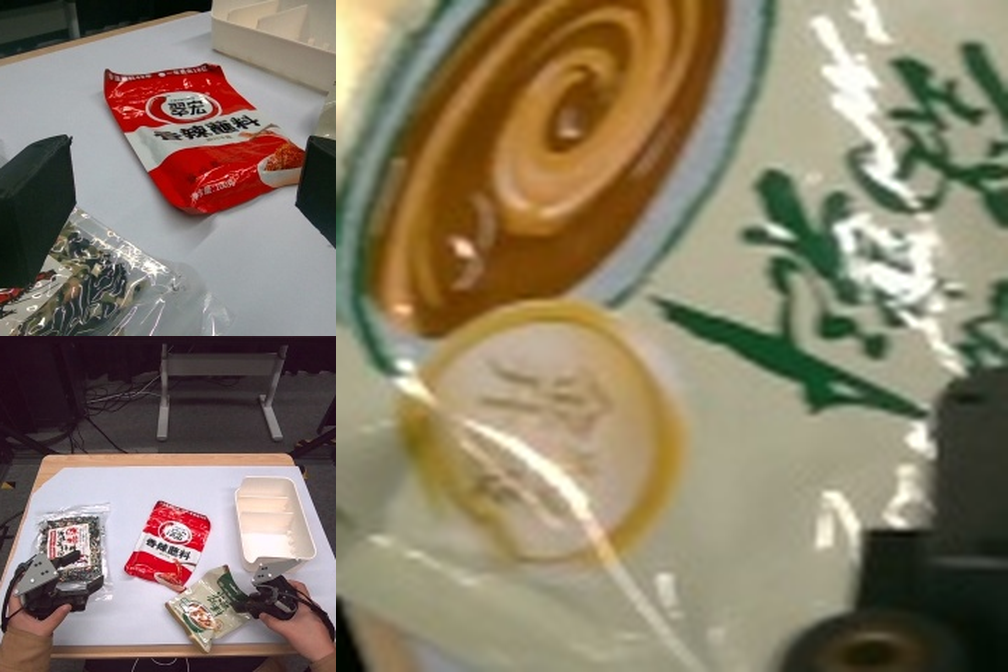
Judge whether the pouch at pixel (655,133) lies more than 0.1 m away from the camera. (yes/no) yes
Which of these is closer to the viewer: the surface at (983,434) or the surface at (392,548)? the surface at (983,434)
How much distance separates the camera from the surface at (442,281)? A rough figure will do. 0.14 m
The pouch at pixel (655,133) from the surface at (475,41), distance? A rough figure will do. 0.03 m
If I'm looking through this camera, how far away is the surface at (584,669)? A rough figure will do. 0.13 m
